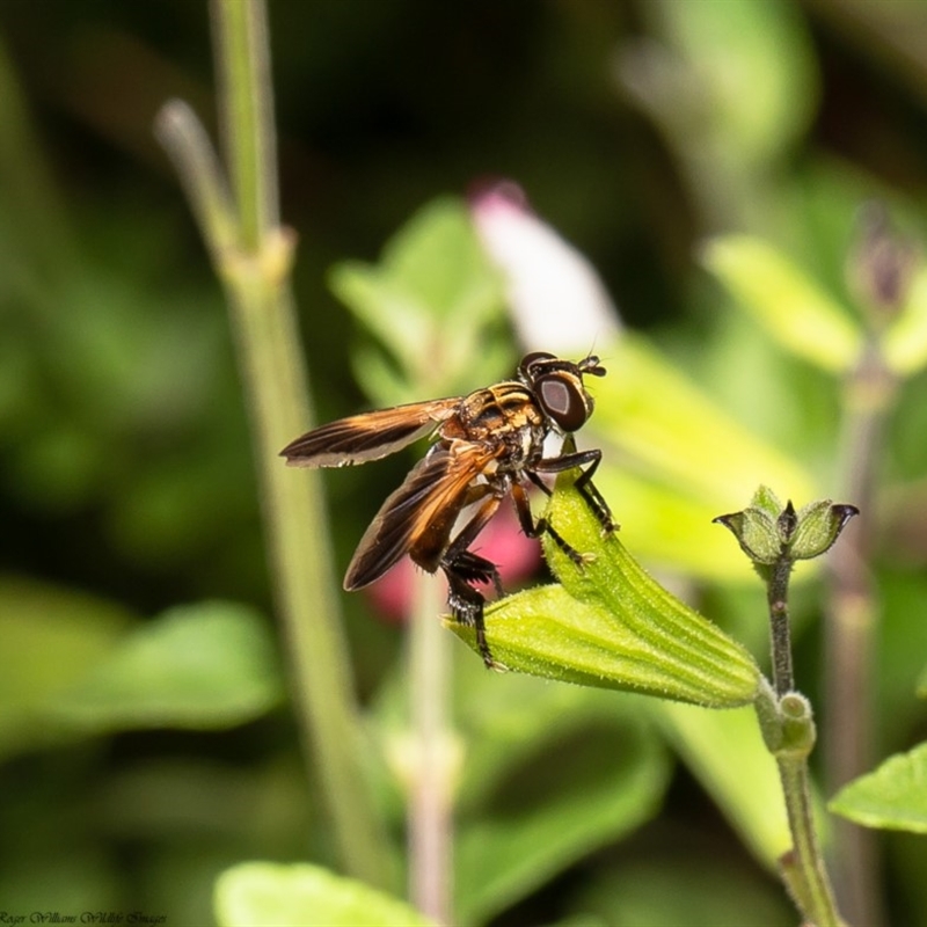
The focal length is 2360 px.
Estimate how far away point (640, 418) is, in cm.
11.8
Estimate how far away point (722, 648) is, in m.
0.072
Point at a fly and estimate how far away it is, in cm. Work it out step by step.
Position in the image: (464, 474)
Edge pixels: (348, 567), (603, 374)
Size in pixels = √((603 − 348)² + (567 − 374)²) = 320 px
Physical size ≈ 1.2 cm
Depth = focal length × physical size / size in pixels = 2360 × 1.2 / 320 = 8.8 cm
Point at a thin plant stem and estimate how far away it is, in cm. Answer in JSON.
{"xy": [780, 626], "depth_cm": 6.9}
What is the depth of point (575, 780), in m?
0.114
